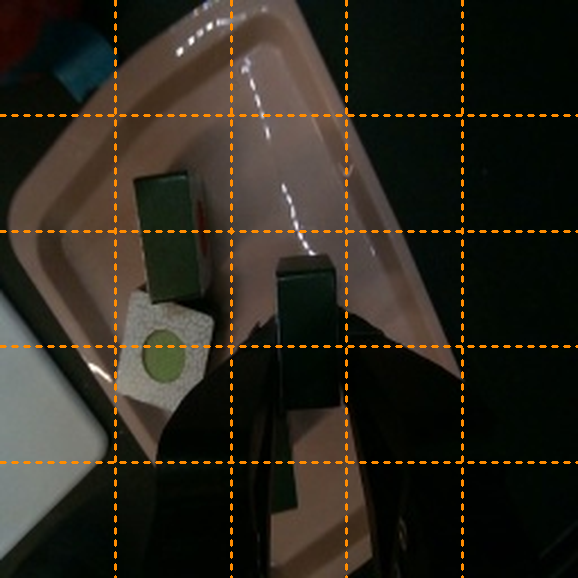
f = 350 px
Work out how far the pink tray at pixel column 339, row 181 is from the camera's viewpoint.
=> about 181 millimetres
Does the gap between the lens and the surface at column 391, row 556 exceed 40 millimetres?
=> yep
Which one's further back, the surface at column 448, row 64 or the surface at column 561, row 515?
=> the surface at column 561, row 515
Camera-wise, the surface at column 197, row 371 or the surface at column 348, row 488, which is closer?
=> the surface at column 197, row 371
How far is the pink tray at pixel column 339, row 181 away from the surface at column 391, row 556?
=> about 128 millimetres
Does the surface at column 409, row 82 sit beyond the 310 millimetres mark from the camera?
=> nope
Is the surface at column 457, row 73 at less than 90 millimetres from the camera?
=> nope
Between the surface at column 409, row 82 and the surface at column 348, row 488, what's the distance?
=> about 172 millimetres
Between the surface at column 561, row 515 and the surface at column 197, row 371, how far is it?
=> about 246 millimetres
